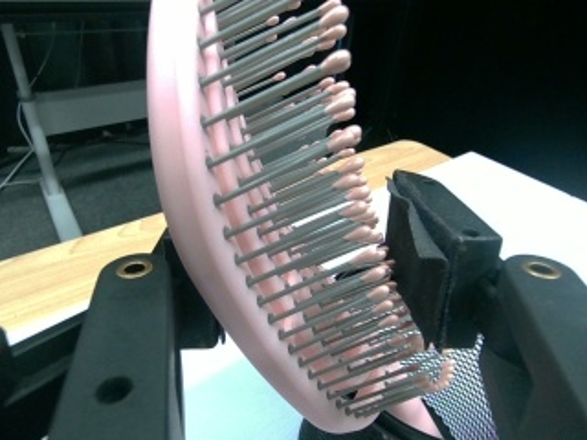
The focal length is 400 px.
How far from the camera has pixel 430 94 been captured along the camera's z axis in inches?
49.86

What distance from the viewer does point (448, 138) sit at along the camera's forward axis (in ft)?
4.098

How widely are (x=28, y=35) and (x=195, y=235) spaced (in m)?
1.653

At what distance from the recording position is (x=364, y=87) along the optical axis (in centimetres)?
142.2

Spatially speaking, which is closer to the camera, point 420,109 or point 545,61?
point 545,61

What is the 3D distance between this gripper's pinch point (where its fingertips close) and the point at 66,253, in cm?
28.9

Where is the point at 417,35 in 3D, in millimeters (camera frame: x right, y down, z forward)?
(391, -583, 1256)

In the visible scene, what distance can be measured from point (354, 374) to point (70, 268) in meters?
0.286

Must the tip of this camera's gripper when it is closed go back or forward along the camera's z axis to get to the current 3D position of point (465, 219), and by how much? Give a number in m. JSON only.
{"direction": "back", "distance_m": 0.026}

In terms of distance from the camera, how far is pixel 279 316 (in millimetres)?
83

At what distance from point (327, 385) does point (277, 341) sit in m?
0.020

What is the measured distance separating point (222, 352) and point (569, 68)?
39.80 inches

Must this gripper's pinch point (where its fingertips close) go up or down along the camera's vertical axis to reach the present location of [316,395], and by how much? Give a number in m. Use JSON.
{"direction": "down", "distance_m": 0.033}

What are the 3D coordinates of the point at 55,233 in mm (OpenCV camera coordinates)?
(-826, 48, 1356)

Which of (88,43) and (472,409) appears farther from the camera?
(88,43)

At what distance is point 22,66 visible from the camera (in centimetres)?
118.2

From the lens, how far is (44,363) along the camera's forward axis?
0.222ft

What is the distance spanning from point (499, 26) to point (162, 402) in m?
1.221

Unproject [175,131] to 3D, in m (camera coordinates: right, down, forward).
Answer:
(-0.020, -0.015, 0.068)

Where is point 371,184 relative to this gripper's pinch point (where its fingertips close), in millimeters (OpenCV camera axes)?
(81, -48, 346)

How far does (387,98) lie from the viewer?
4.541ft

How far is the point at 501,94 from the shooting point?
1.054m

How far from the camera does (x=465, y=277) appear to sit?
0.266ft

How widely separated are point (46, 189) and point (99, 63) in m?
0.592

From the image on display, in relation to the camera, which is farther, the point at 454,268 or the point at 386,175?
the point at 386,175

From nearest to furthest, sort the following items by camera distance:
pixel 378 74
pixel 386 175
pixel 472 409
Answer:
pixel 472 409 → pixel 386 175 → pixel 378 74

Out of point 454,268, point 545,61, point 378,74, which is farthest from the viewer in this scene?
point 378,74
